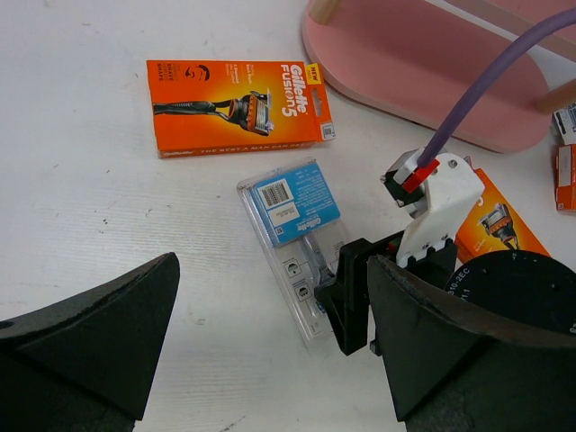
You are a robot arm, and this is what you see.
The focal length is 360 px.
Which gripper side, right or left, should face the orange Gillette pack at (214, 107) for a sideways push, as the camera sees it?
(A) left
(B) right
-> A
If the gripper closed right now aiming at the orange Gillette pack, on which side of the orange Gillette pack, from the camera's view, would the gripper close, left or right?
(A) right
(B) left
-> A
